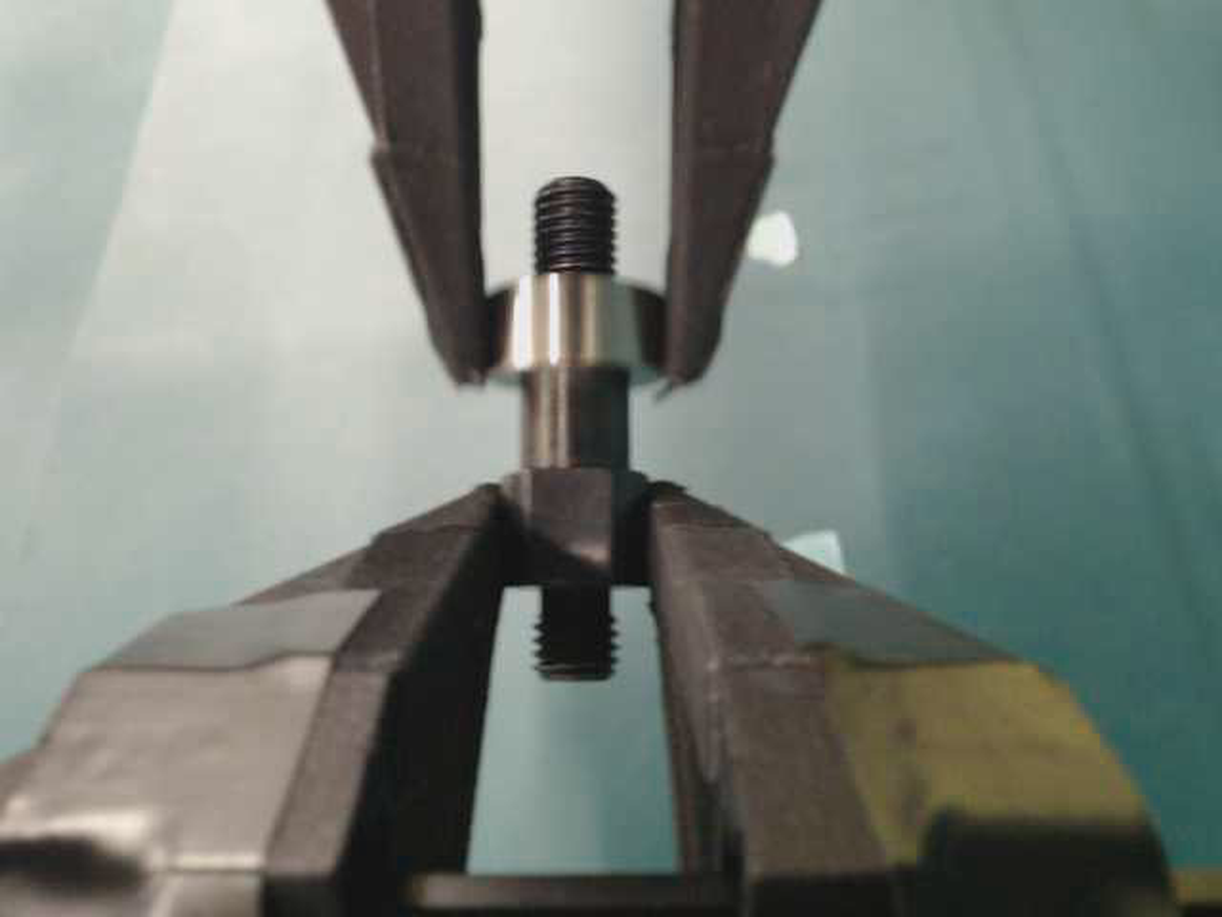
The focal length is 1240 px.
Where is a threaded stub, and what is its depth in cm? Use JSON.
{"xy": [575, 209], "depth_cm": 16.4}
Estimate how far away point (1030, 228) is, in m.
0.277
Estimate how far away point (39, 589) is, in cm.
26.2
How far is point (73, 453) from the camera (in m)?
0.281
